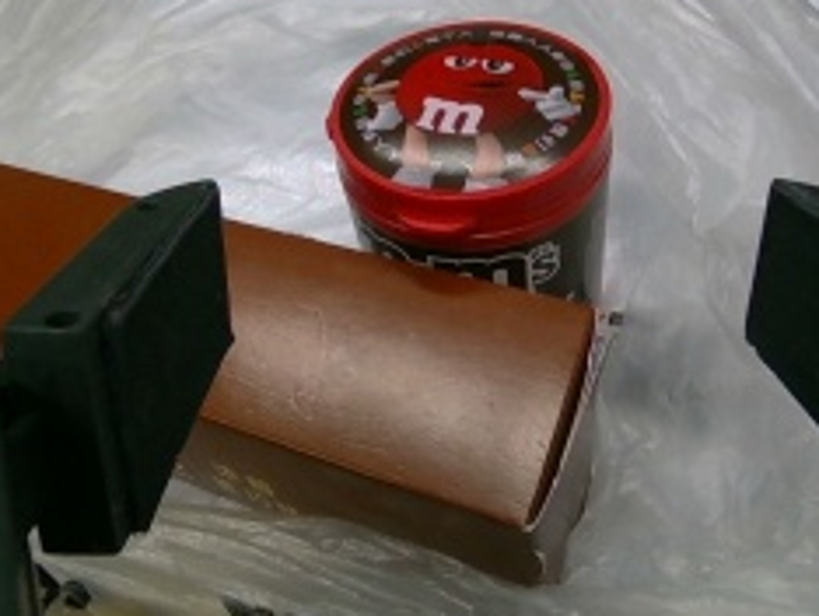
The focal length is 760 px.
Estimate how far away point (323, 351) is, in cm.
15.3
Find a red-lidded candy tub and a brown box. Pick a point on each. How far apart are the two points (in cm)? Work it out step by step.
Red-lidded candy tub: at (467, 155), depth: about 15.9 cm
Brown box: at (257, 372), depth: about 15.1 cm
Difference across the image: about 6.1 cm
Depth difference = 15.9 - 15.1 = 0.8 cm
Total distance = sqrt(difference across the image^2 + depth difference^2) = sqrt(6.1^2 + 0.8^2) = 6.2 cm
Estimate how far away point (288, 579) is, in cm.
16.3
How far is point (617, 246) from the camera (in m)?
0.225
